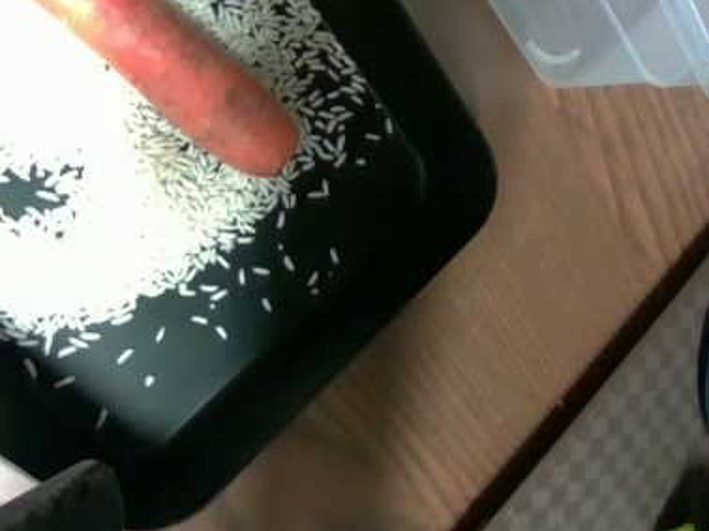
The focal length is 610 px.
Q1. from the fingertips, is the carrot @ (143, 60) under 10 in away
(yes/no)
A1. Yes

